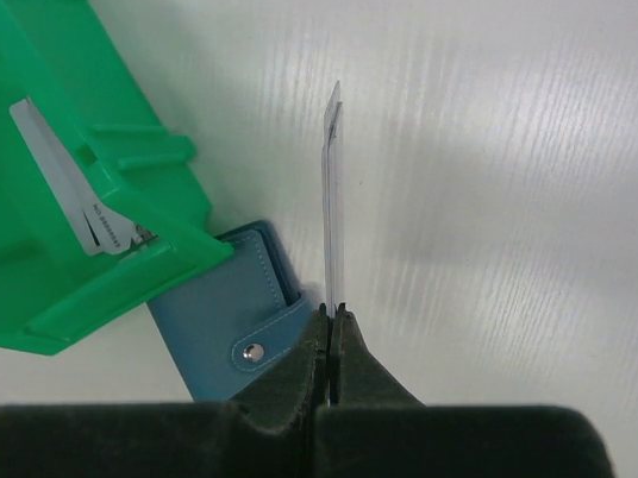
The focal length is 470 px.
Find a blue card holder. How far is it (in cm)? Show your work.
Pixel: (237, 318)
Endpoints: (168, 347), (294, 280)
Size in the image = sqrt((294 - 168)^2 + (347 - 280)^2) = 143 px
True size ≈ 7.7 cm
Depth = focal length * true size / size in the image = 470 * 7.7 / 143 = 25.3 cm
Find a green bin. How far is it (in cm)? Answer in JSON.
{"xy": [47, 283], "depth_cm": 25.1}
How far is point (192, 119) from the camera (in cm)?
23.2
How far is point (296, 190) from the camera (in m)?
0.23
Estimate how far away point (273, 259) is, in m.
0.23
